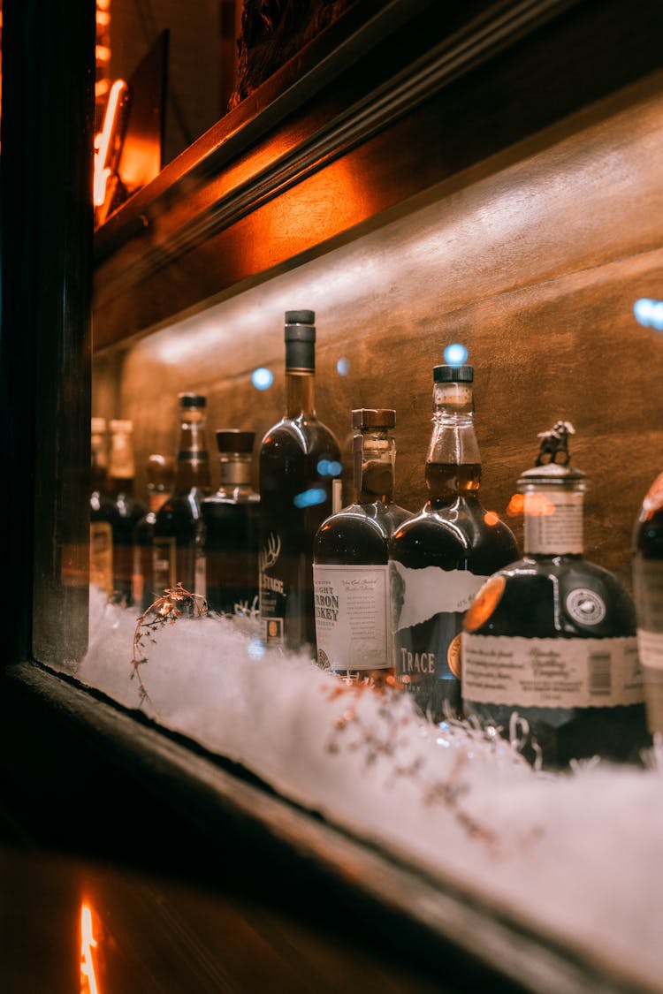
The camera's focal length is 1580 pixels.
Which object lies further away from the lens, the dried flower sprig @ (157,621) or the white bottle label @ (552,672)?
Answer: The dried flower sprig.
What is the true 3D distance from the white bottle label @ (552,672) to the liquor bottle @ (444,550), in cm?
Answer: 19.5 cm.
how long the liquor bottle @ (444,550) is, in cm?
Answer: 27.4 cm.
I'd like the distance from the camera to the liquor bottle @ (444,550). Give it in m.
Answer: 1.226 m.
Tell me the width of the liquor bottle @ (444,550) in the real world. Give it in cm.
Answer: 9.6 cm.
